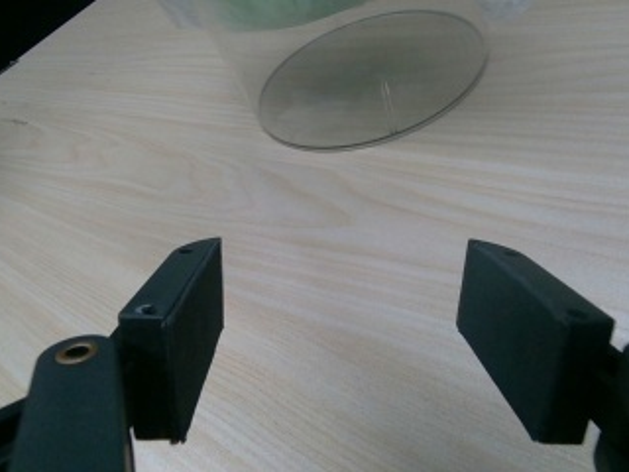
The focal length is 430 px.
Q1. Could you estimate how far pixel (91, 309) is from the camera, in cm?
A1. 21 centimetres.

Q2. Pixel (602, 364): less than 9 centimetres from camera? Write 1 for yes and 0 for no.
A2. 1

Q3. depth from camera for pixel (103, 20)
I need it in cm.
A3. 55 centimetres, roughly.

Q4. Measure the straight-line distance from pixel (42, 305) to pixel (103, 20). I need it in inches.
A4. About 19 inches.

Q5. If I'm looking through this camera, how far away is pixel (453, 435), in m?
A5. It's about 0.13 metres away.

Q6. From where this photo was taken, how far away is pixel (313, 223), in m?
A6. Pixel (313, 223) sits about 0.20 metres away.

